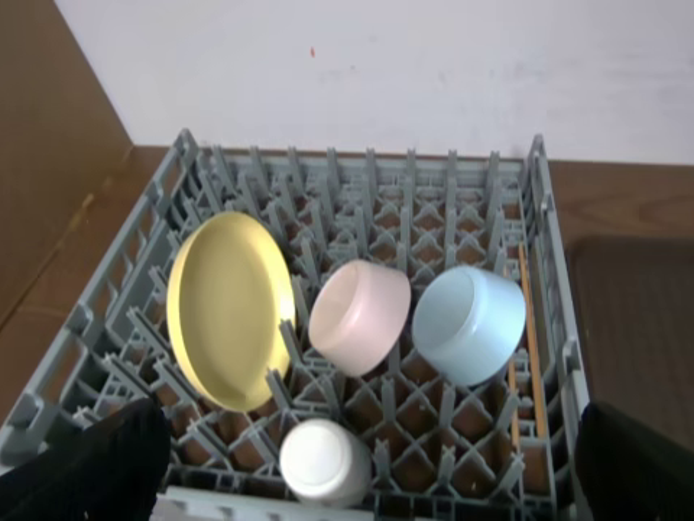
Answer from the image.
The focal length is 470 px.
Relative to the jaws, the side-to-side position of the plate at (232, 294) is 13 cm left.
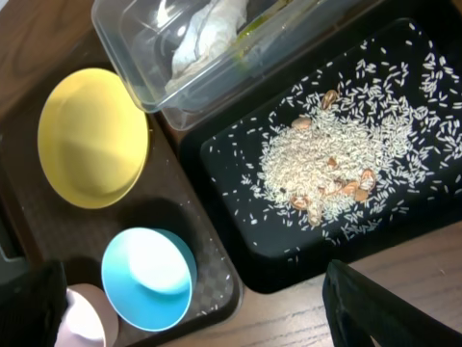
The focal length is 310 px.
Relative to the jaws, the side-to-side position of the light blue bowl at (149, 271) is 5 cm left.
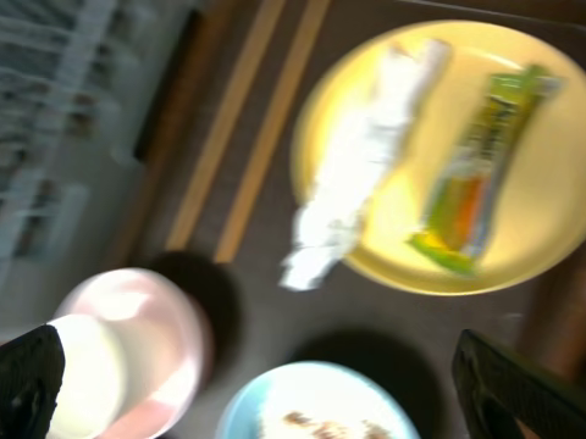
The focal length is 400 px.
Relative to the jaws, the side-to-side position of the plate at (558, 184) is 19 cm right.
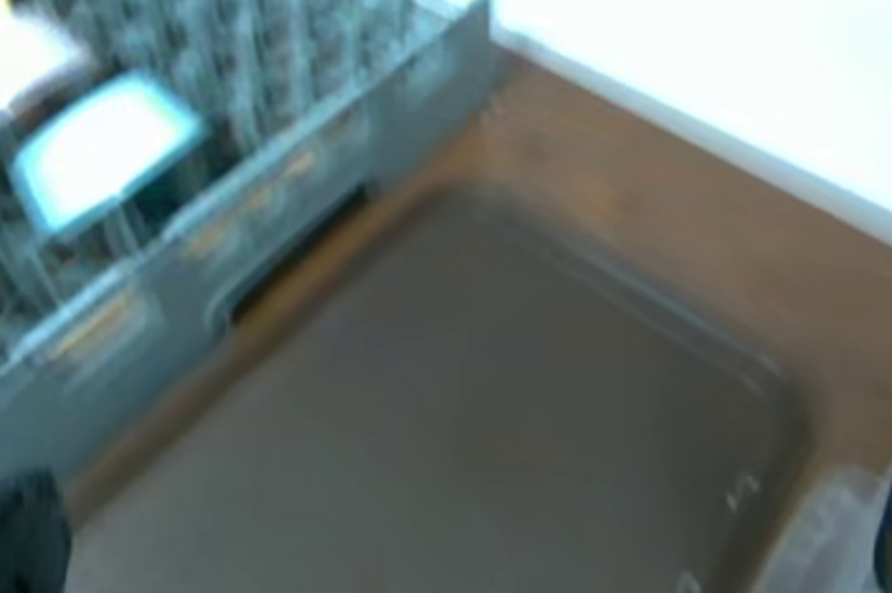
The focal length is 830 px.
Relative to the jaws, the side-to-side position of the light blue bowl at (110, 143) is 20 cm left.
